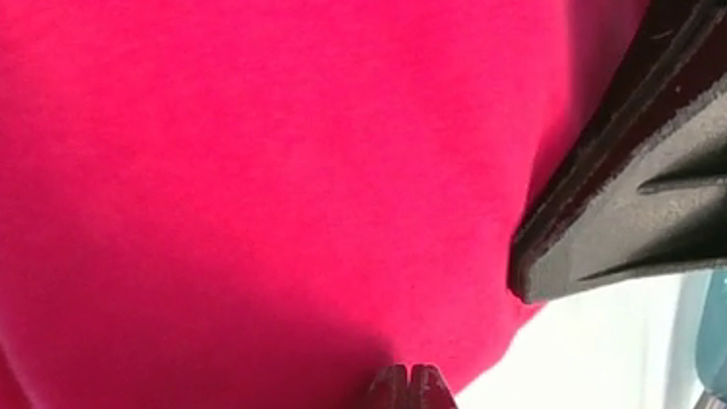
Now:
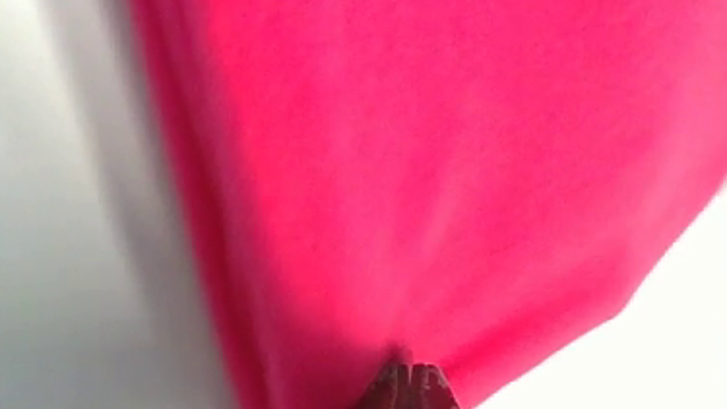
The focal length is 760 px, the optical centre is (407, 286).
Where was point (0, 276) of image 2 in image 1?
out of view
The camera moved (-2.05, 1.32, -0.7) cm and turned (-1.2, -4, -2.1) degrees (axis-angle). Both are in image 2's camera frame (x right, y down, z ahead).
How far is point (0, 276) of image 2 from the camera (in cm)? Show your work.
Same point in image 1: out of view, so can't triangulate
Depth by eye: about 9.9 cm
